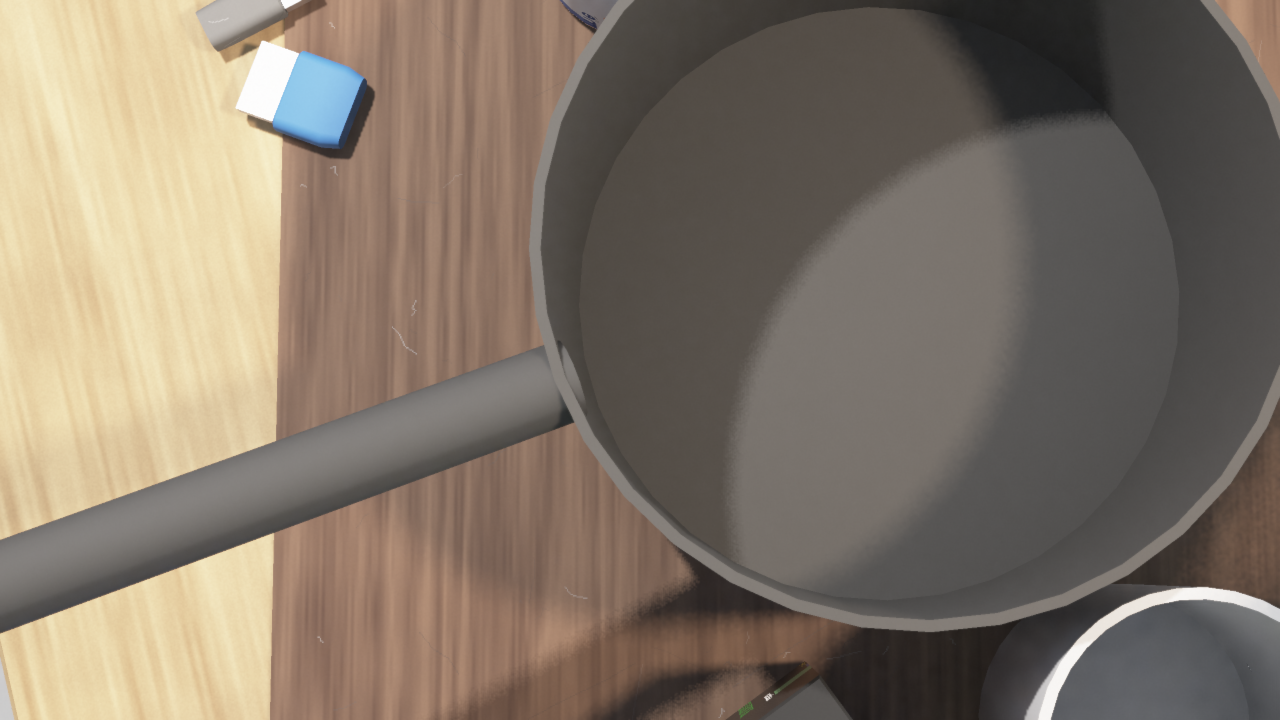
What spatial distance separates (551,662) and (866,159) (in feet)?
0.612

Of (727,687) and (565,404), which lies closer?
(565,404)

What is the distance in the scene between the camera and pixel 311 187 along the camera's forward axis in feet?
2.036

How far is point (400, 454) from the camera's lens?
488mm

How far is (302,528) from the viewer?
609 mm

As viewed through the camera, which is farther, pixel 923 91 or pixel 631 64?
pixel 923 91

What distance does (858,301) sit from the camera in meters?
0.607

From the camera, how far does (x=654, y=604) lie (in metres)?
0.603

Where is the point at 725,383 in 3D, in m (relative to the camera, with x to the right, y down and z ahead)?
(0.027, 0.007, 0.606)

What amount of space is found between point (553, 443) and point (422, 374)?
0.047m

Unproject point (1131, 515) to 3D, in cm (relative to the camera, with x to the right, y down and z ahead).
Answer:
(13.8, 4.4, 54.4)

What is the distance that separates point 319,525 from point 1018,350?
0.742 ft

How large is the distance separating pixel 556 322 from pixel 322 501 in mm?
82

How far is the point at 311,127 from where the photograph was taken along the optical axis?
0.612 m

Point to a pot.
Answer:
(843, 311)

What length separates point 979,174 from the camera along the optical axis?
610mm

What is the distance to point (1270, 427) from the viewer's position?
60.3 cm

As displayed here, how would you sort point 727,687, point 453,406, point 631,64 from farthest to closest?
point 727,687, point 631,64, point 453,406
